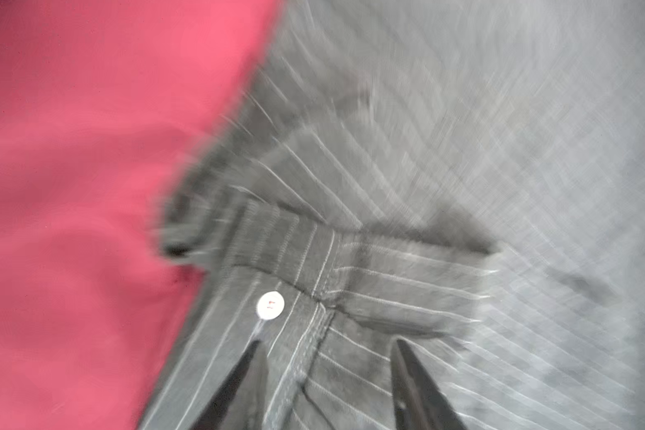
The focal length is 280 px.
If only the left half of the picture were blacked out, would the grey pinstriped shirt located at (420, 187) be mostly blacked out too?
No.
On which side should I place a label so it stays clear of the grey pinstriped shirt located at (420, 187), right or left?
Left.
